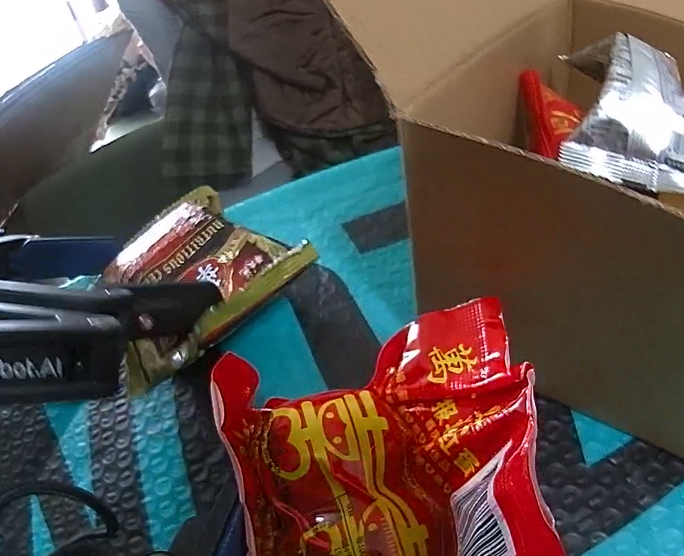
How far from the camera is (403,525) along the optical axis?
8.4 centimetres

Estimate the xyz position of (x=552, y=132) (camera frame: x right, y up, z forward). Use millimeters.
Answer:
(81, 60, 156)

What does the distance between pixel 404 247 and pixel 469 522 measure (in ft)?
0.457

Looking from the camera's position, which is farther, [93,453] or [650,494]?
[93,453]

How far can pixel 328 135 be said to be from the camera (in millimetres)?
684

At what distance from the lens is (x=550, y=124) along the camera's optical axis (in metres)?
0.158

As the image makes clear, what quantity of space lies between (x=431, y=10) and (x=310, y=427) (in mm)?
123

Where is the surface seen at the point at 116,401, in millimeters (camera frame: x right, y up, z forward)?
(-96, -48, 167)

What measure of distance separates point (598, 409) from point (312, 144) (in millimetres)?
636

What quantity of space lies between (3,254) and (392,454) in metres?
0.173

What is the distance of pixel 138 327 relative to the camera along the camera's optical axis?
12.4cm

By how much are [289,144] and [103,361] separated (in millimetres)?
646

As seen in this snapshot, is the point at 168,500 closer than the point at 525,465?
No

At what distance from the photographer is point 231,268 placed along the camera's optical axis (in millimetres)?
163

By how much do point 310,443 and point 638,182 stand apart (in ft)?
0.458

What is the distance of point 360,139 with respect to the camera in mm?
704

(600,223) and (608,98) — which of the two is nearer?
(600,223)

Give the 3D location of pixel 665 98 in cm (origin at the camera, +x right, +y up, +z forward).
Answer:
(11.8, 7.4, 12.7)

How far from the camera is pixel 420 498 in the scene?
0.294 feet

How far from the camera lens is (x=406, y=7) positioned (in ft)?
0.365

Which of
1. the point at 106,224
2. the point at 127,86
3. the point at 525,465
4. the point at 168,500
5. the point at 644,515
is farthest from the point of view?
the point at 127,86

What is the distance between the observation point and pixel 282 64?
61.7 centimetres

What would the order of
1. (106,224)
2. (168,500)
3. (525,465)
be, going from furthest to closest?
1. (106,224)
2. (168,500)
3. (525,465)
